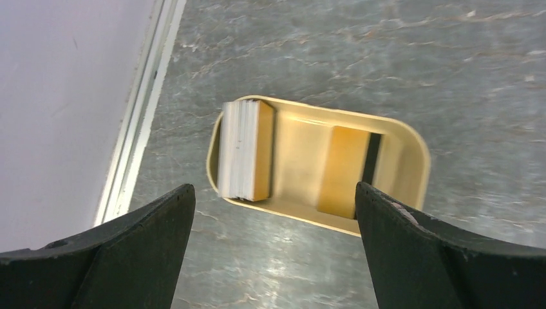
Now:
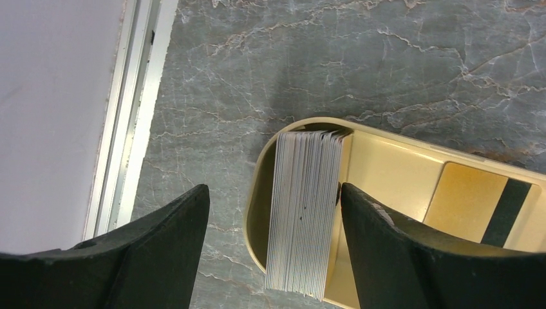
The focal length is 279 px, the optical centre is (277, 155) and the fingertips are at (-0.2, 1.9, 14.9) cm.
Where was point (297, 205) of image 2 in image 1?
[235, 140]
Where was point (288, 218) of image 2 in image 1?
[230, 148]
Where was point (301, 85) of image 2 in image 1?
[244, 90]
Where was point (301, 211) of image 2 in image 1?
[237, 143]
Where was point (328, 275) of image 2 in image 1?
[258, 187]
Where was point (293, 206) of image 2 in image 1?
[232, 141]
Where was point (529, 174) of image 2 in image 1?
[379, 120]
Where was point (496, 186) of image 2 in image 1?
[362, 138]
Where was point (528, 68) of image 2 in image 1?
[368, 69]
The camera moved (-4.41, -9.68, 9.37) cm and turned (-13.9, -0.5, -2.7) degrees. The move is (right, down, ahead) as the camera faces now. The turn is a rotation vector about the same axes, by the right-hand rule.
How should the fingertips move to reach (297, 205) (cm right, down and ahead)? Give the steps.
Match in image 1: (235, 140)
Lens distortion: small
Corrected for the turn = (235, 140) rotated by (13.9, 0.5, 2.7) degrees = (238, 68)
Shift in y = 68 - 205 = -137 px
Pixels from centre = 68 - 155 = -87 px
Depth = (focal length * move down - pixels from centre * move ahead) / shift = (279 * (-9.68) - (-87) * 9.37) / (-137) = (-2700.72 - (-815.19)) / (-137) = -1885.53 / (-137) = 13.8 cm
Right of the camera = (x - centre x) * depth / focal length = (297 - 277) * 13.8 / 279 = 1.0 cm
Down from the camera = (y - centre y) * depth / focal length = (205 - 155) * 13.8 / 279 = 2.5 cm
Offset = (right, down, depth) - fingertips = (1.0, 2.5, 13.8) - (-0.2, 1.9, 14.9) = (1.2, 0.6, -1.1) cm
Between the fingers? yes
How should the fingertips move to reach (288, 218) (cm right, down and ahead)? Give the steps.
Match in image 1: (230, 148)
Lens distortion: small
Corrected for the turn = (230, 148) rotated by (13.9, 0.5, 2.7) degrees = (233, 76)
Shift in y = 76 - 218 = -142 px
Pixels from centre = 76 - 155 = -79 px
Depth = (focal length * move down - pixels from centre * move ahead) / shift = (279 * (-9.68) - (-79) * 9.37) / (-142) = (-2700.72 - (-740.23)) / (-142) = -1960.49 / (-142) = 13.8 cm
Right of the camera = (x - centre x) * depth / focal length = (288 - 277) * 13.8 / 279 = 0.5 cm
Down from the camera = (y - centre y) * depth / focal length = (218 - 155) * 13.8 / 279 = 3.1 cm
Offset = (right, down, depth) - fingertips = (0.5, 3.1, 13.8) - (-0.2, 1.9, 14.9) = (0.7, 1.2, -1.1) cm
Between the fingers? yes
